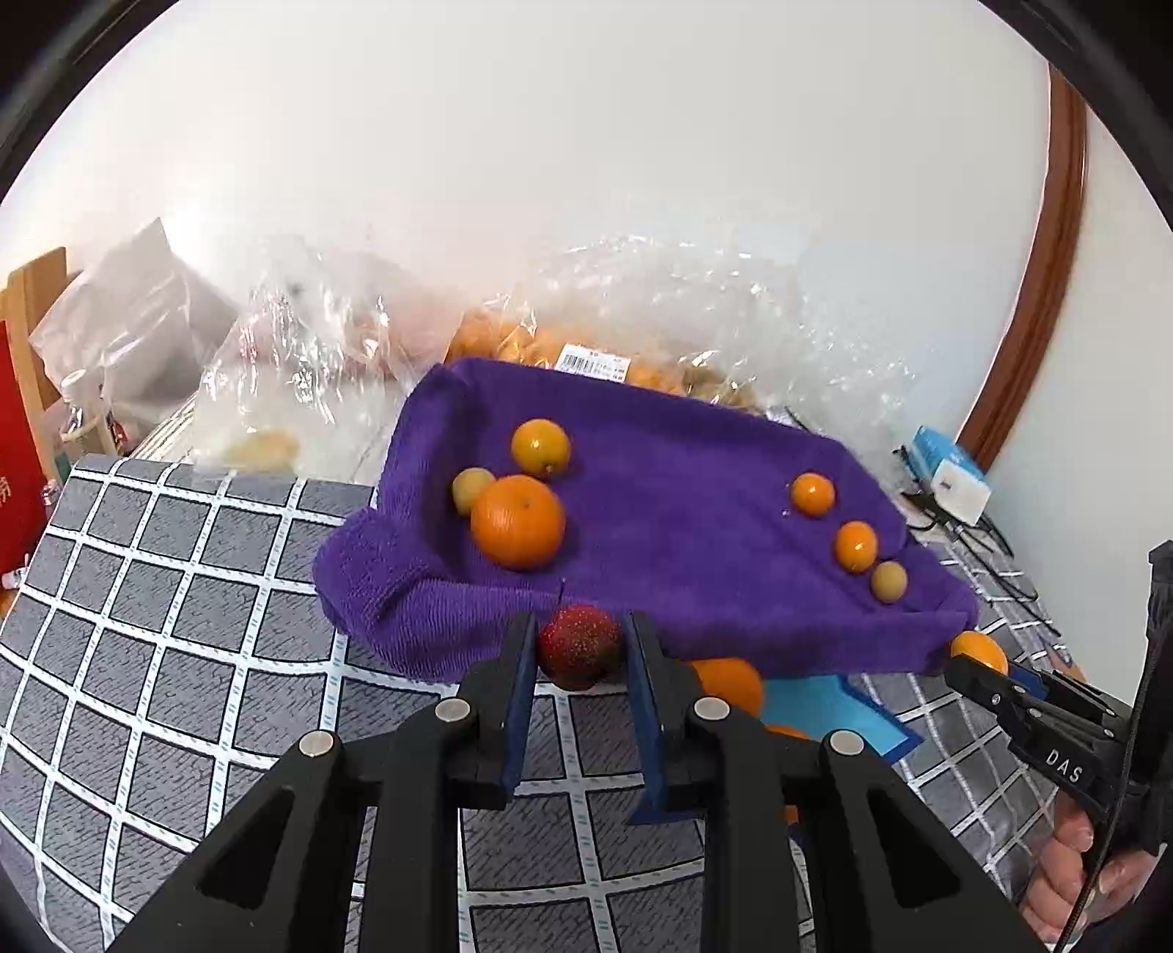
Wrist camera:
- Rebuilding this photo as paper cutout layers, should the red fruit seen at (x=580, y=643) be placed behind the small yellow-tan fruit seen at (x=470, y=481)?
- no
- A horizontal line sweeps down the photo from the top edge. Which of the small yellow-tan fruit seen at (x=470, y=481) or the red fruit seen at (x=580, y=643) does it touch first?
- the small yellow-tan fruit
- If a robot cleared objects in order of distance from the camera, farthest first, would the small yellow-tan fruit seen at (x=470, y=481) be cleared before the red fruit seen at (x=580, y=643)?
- yes
